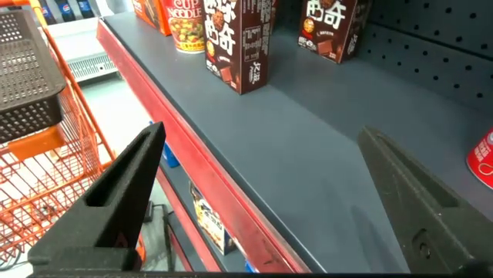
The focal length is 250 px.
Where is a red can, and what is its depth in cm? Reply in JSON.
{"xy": [480, 157], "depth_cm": 22.4}
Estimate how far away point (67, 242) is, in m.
0.066
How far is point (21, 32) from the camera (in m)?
0.702
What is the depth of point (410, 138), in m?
0.268
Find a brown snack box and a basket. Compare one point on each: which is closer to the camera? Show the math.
Brown snack box: at (333, 18), depth ~ 38.0 cm
Basket: at (31, 77), depth ~ 52.3 cm
Comparison: 38.0 < 52.3
Closer: brown snack box
